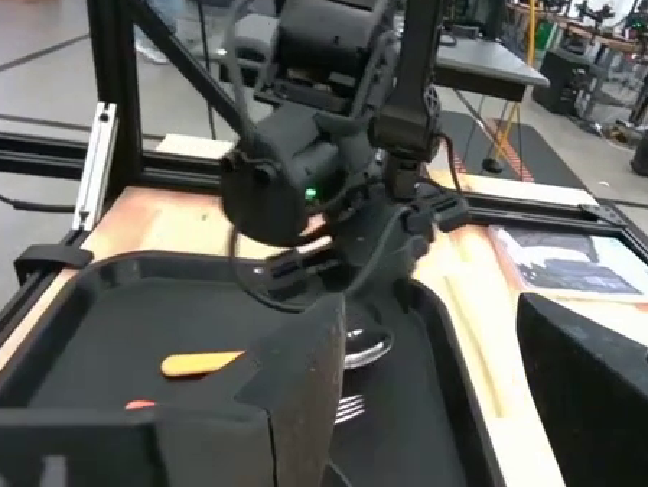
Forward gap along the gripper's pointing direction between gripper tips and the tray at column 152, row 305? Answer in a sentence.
Measured along the approach axis, the fingertips are short of the tray at column 152, row 305 by 28.7 cm.
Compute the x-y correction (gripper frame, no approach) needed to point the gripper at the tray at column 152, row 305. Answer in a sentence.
The alignment correction needed for the tray at column 152, row 305 in the gripper frame is 23.7 cm to the left and 16.5 cm down.
